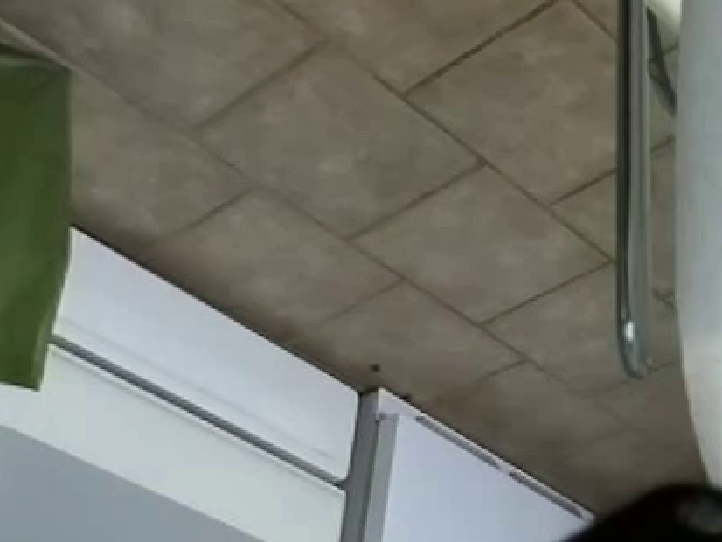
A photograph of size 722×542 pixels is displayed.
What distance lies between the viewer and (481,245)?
211.3cm

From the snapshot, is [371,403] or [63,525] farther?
[371,403]

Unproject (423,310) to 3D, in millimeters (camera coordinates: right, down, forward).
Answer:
(111, 69, 2274)

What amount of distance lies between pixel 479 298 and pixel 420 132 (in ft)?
1.35

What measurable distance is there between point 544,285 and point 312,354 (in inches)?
18.85

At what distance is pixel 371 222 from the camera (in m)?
2.10

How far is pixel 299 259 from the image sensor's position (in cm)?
219.6

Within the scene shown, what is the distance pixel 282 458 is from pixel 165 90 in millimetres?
682

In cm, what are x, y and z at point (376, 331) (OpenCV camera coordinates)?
(3.2, 10.8, 233.7)

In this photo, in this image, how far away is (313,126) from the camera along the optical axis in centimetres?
194.0

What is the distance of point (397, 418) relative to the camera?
241.4cm

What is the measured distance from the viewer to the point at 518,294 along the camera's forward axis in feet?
7.23

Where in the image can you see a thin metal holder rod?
[633, 62]

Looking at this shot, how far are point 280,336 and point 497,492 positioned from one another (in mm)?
539

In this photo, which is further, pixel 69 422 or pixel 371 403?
pixel 371 403

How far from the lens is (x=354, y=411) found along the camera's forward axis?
2444mm

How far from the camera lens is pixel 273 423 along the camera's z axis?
2.28 meters
